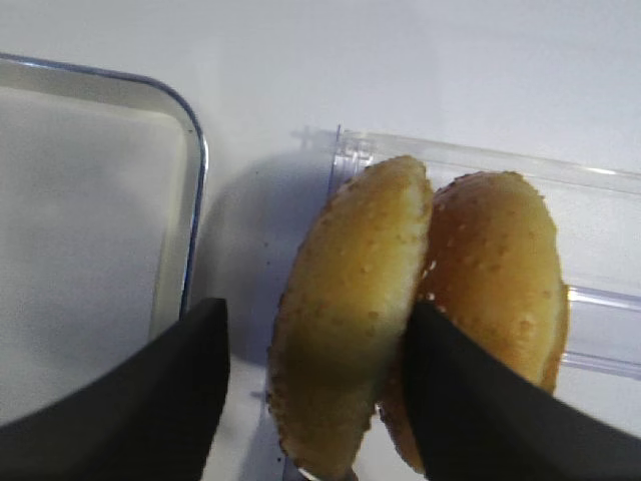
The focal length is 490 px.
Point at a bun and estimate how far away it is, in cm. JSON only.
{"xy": [351, 295], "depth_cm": 10.9}
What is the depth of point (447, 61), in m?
0.21
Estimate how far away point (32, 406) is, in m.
0.23
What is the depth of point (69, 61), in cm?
21.6
